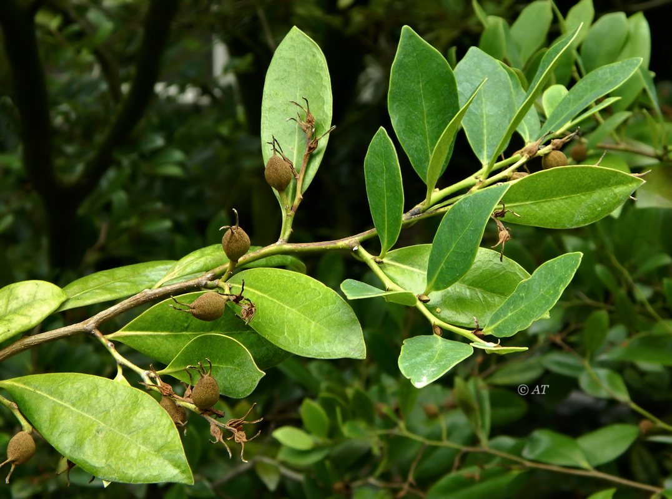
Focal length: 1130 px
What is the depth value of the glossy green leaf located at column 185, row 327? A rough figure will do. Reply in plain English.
Approximately 38cm.
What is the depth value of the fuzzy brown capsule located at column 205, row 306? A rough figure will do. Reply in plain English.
Approximately 36cm.
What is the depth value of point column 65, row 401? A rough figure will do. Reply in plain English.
Approximately 36cm.
